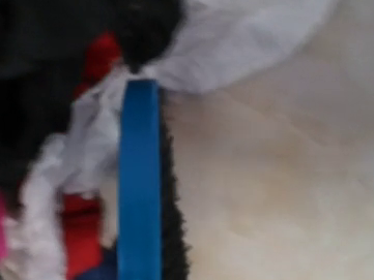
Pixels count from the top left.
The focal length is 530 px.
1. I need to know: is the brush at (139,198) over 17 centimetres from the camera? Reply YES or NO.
NO
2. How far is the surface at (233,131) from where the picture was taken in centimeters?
18.5 centimetres
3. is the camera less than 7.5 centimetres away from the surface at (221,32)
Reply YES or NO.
NO
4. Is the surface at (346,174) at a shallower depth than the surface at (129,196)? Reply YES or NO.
NO
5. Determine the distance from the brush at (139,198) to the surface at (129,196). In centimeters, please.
0.3 centimetres
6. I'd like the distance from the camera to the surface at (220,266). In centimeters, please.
19.3 centimetres
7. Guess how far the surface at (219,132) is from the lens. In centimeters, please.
18.4 centimetres
